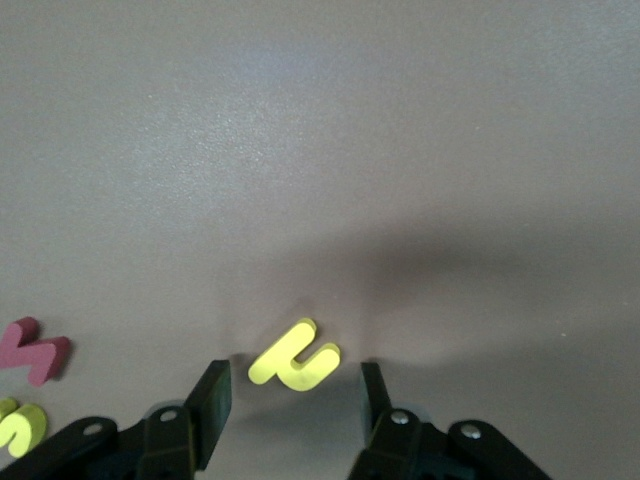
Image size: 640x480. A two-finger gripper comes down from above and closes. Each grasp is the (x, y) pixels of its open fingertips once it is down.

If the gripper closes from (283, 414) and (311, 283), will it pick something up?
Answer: Yes

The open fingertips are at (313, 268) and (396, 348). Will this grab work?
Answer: No

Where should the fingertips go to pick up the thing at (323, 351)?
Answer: [[256, 320], [333, 401]]

